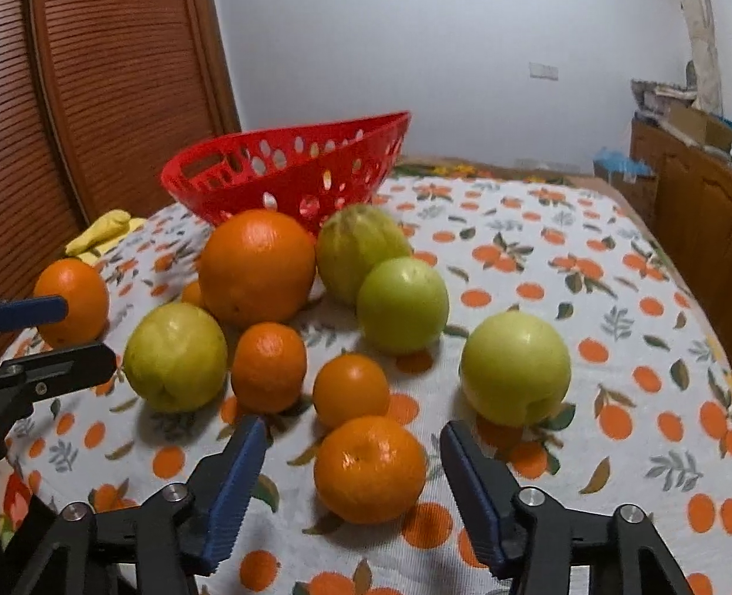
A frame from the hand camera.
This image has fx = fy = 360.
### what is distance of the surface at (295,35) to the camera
I'd say 179.6 cm.

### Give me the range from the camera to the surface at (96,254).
The surface at (96,254) sits about 65.9 cm away.

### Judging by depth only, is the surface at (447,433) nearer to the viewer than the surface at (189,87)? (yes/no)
yes

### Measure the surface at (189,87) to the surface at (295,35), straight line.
roughly 113.6 cm

